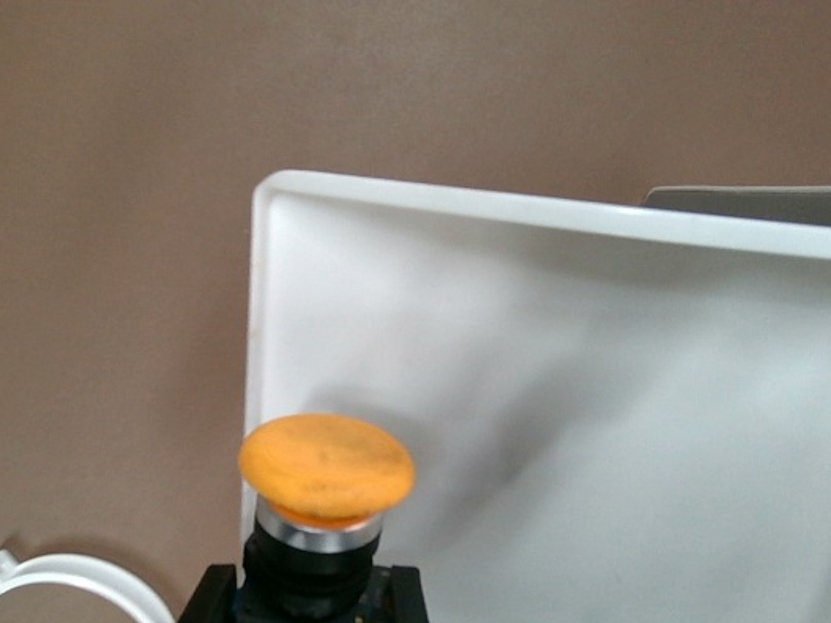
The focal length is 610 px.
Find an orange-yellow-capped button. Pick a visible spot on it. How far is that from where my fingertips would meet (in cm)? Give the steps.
Where the fingertips would meet: pixel (315, 603), depth ≈ 16.4 cm
Orange-yellow-capped button: pixel (328, 472), depth ≈ 13.1 cm
Ahead = object depth − fingertip depth = 13.1 − 16.4 = -3.3 cm
Right of the fingertips ≈ 0.5 cm
Down from the fingertips ≈ -4.0 cm
Distance = √(ahead² + right² + down²) = √((-3.3)² + 0.5² + (-4.0)²) = 5.2 cm
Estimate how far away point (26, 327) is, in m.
0.409
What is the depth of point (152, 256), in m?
0.386
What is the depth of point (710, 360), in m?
0.156
